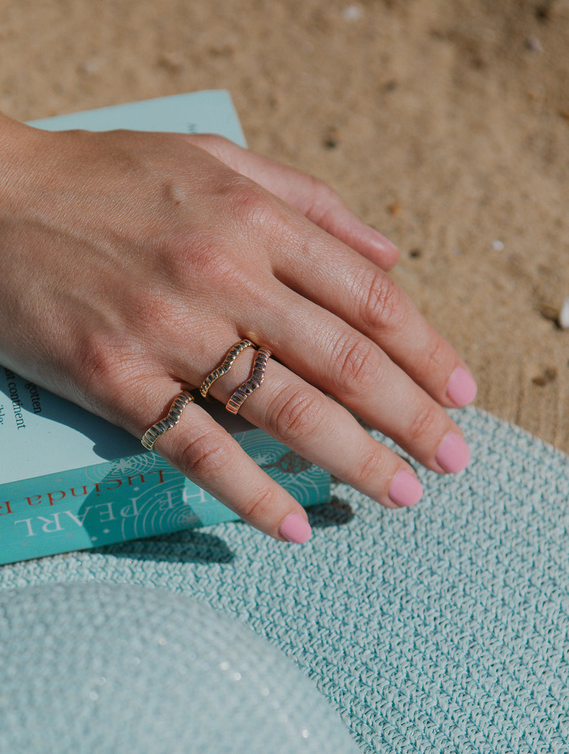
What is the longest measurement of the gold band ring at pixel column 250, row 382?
1.9 cm.
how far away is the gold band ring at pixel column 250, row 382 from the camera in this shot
26.2 cm.
